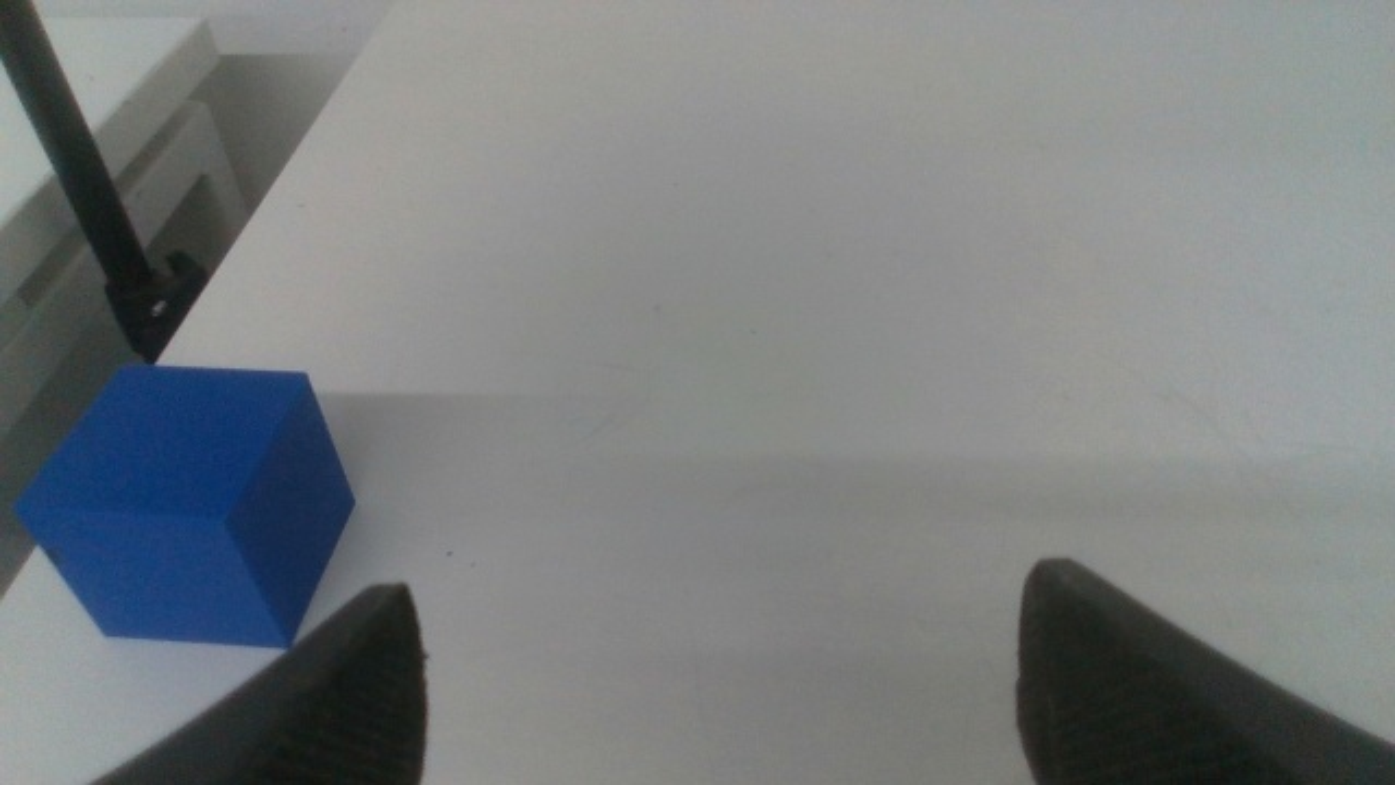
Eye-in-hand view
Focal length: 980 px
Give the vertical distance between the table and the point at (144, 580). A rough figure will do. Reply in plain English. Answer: Its height is 1 inch.
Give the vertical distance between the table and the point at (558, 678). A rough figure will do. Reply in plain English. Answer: It's 0 inches up.
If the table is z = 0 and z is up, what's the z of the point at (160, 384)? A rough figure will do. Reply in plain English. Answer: Its height is 2 inches.
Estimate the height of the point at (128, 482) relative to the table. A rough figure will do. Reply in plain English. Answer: Its height is 2 inches.
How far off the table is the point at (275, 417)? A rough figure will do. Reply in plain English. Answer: It's 2 inches up.
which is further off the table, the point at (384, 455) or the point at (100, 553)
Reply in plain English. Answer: It's the point at (100, 553).
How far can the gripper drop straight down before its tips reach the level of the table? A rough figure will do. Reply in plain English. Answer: The drop is 4 inches.
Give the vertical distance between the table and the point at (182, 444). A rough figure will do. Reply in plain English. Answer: It's 2 inches up.
